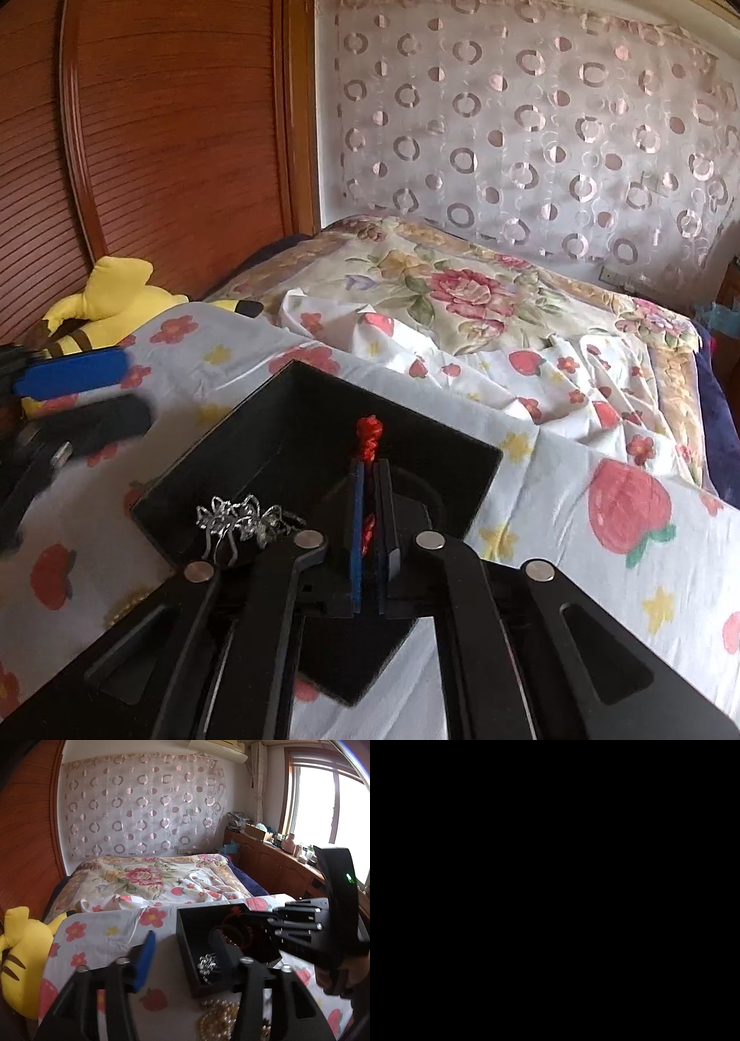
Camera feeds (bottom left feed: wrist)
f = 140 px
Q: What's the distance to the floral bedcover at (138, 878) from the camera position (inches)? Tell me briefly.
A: From the lens, the floral bedcover at (138, 878) is about 37.2 inches away.
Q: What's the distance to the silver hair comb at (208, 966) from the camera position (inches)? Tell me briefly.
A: From the lens, the silver hair comb at (208, 966) is about 7.0 inches away.
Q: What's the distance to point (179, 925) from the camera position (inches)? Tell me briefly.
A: From the lens, point (179, 925) is about 8.0 inches away.
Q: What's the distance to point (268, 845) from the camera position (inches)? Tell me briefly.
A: From the lens, point (268, 845) is about 53.2 inches away.
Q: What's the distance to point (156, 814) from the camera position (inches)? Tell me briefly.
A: From the lens, point (156, 814) is about 64.3 inches away.
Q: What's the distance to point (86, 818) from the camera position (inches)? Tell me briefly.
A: From the lens, point (86, 818) is about 51.4 inches away.
